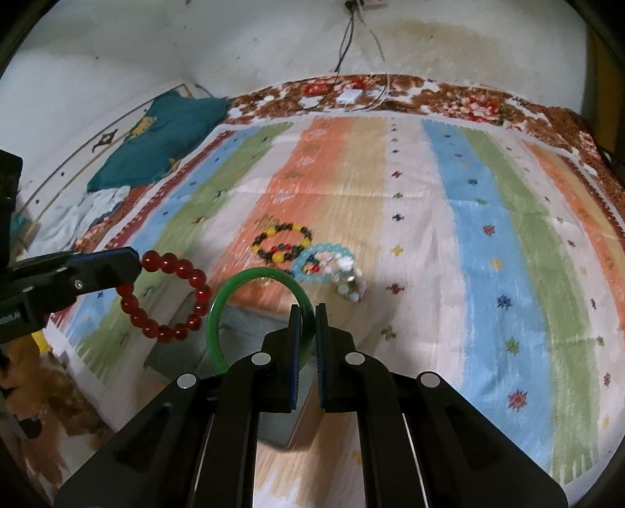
Comparing pixel (242, 352) with pixel (116, 219), the object at greater depth is pixel (116, 219).
The distance separating pixel (116, 219) and pixel (217, 147) is roughly 15.0 in.
Of pixel (217, 147) and pixel (336, 381), the more distant from the viewpoint is pixel (217, 147).
The depth of pixel (418, 253) is 10.8 in.
In camera coordinates, pixel (381, 347) has a depth of 8.1 in.
The z-distance from the camera to pixel (500, 298) is 8.3 in.
